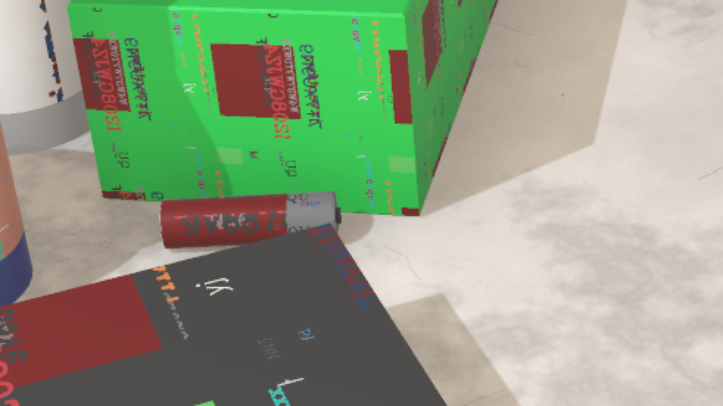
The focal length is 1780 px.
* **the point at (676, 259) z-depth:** 49.2 cm
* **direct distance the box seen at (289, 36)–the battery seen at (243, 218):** 5.3 cm
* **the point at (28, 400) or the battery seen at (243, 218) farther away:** The battery seen at (243, 218)
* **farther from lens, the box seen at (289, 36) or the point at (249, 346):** The box seen at (289, 36)
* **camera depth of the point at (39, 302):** 43.7 cm
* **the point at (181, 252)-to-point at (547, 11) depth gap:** 11.3 cm
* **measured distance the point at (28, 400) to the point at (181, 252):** 11.8 cm
